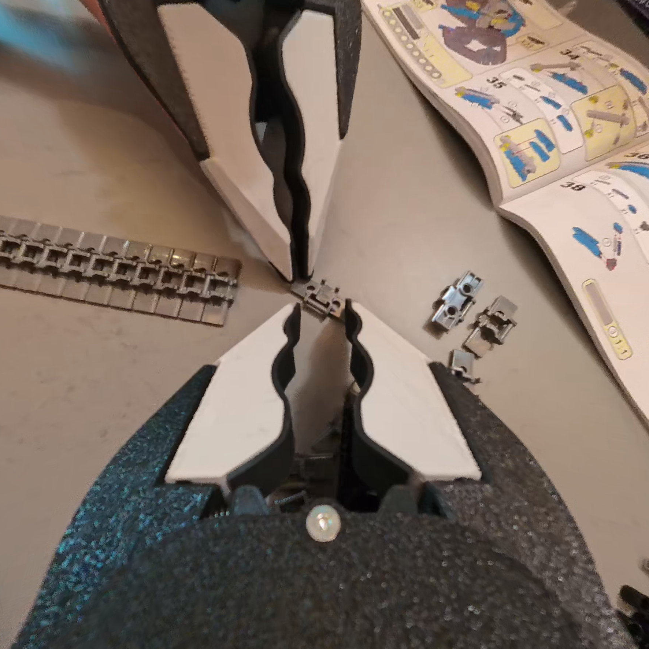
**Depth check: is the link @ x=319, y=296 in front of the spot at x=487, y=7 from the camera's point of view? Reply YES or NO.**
YES

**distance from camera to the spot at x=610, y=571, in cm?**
about 13.5 cm

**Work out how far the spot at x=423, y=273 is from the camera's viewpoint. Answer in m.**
about 0.171 m

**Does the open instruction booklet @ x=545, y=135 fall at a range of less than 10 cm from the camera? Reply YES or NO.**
NO

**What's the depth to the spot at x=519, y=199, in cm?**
about 18.3 cm

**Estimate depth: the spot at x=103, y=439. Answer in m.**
about 0.141 m

